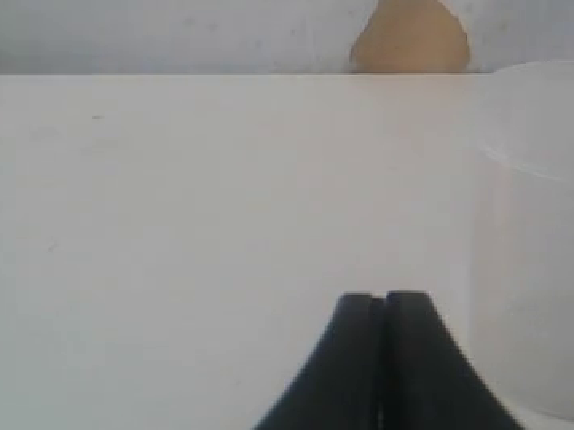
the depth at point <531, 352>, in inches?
It's about 12.2 in away.

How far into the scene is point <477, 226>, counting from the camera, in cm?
The camera is 30.6 cm from point <477, 226>.

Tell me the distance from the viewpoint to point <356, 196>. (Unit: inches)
It's 18.5 in away.

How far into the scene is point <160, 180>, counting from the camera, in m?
Depth: 0.496 m.

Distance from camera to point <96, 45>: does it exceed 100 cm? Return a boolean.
False

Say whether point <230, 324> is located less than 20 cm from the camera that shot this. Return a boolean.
False

